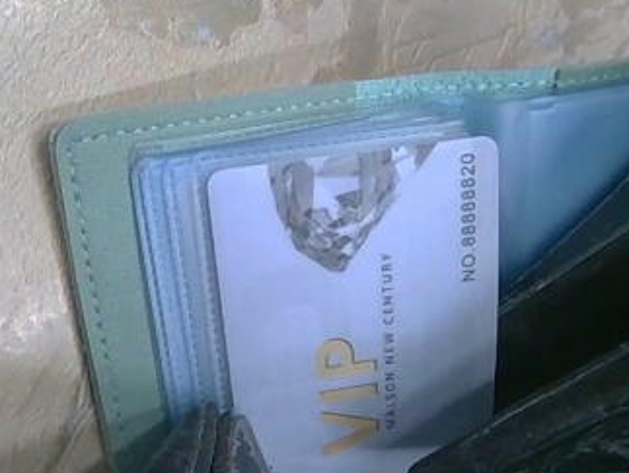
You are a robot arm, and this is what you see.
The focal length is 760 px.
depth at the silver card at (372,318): 0.147m
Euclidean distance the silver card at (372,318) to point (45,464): 0.066m
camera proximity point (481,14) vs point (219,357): point (219,357)
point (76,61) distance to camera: 0.128m
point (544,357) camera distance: 0.159m
